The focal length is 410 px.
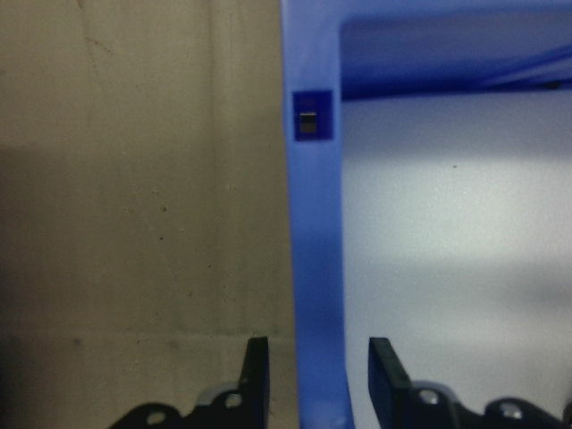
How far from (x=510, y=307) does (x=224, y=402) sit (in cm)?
17.8

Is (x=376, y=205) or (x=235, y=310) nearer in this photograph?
(x=376, y=205)

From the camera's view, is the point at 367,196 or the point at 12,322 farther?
the point at 12,322

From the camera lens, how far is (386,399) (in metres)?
0.125

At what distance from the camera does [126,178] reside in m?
0.227

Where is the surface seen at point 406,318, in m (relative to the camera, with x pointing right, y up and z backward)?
(0.064, -0.058, -0.227)

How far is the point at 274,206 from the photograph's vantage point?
0.744ft

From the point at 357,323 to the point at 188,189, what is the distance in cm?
11.9

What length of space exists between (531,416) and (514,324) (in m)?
0.140

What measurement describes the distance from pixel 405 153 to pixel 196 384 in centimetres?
18.2

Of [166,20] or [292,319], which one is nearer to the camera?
[166,20]

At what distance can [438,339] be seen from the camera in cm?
22.9

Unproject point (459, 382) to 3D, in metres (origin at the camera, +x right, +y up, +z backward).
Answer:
(0.096, -0.095, -0.233)

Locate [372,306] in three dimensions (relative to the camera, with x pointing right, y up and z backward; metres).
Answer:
(0.045, -0.051, -0.227)

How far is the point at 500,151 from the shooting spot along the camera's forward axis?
0.208 m

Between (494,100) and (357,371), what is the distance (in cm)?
16.2

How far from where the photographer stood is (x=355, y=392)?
0.237 meters

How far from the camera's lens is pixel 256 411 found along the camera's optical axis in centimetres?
11.3

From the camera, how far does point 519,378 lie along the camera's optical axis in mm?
231

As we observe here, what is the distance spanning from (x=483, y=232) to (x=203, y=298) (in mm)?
158

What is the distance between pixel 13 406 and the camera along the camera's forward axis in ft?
0.850
